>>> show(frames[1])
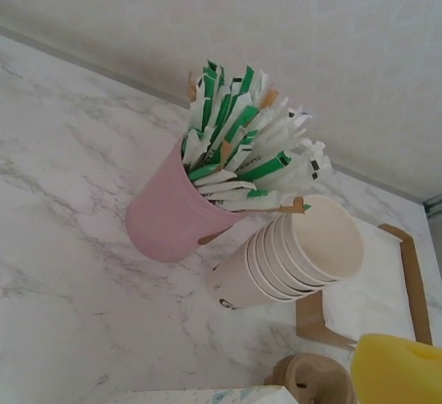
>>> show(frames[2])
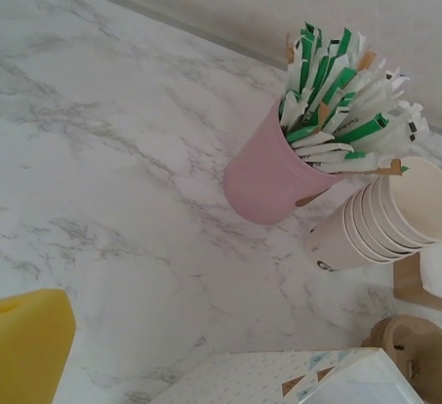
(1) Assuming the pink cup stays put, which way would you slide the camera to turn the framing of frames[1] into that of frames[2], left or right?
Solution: left
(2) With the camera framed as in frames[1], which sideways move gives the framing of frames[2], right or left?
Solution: left
